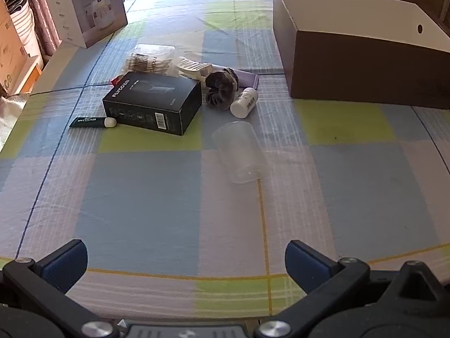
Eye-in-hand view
If the white bottle @ (244, 102) were shoved straight toward the green tube, which way would it slide in the camera's view, left or right?
[A] right
[B] left
B
Suppose a pointer is wrongly resting on the white bottle @ (244, 102) instead of the green tube. To fix it, should it slide left or right in the picture?
[A] left
[B] right
A
